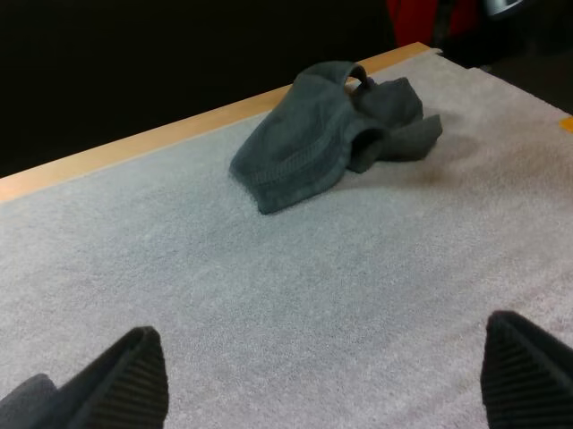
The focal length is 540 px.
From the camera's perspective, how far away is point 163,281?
0.551 metres

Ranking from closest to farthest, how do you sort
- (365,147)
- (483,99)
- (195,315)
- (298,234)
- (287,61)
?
1. (195,315)
2. (298,234)
3. (365,147)
4. (483,99)
5. (287,61)

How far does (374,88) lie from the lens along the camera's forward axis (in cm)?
76.1

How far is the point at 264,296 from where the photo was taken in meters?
0.531

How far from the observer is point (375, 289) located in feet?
1.742

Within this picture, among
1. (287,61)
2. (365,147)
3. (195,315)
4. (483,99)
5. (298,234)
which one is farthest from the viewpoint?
(287,61)

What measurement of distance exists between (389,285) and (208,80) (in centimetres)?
49.0

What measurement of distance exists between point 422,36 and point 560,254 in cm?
60.9

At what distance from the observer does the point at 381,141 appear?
665mm

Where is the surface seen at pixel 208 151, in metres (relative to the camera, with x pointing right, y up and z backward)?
(-0.119, 0.097, -0.723)

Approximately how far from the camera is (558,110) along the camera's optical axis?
76.2cm

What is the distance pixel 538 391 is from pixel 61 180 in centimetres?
69.7

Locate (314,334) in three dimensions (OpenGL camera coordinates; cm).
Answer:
(1.5, -10.0, -49.3)

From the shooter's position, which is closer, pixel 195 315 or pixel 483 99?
pixel 195 315

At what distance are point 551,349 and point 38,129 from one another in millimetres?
843

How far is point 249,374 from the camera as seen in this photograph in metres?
0.466

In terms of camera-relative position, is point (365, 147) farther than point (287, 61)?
No

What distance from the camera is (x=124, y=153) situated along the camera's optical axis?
72.9 centimetres

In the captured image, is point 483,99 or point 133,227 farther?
point 483,99

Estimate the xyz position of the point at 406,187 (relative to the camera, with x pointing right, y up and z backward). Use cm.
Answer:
(12.9, 4.4, -64.8)

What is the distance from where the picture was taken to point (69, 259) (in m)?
0.580

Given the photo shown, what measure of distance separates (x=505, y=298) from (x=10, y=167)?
2.287 ft

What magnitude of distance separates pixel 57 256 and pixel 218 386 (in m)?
0.248
